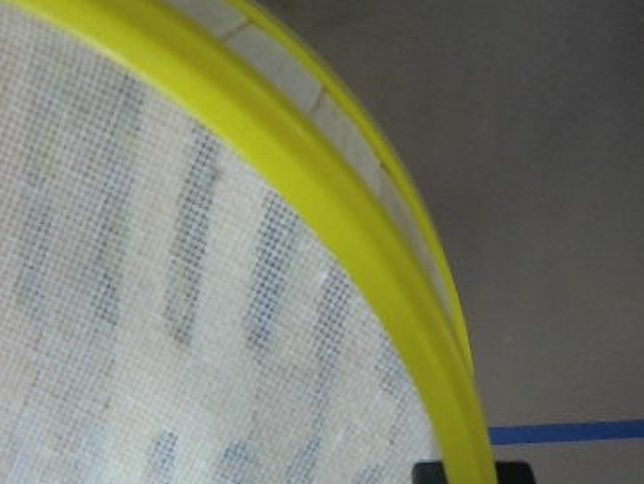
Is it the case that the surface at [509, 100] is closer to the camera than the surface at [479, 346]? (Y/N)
Y.
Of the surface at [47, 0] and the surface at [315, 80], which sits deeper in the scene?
The surface at [315, 80].
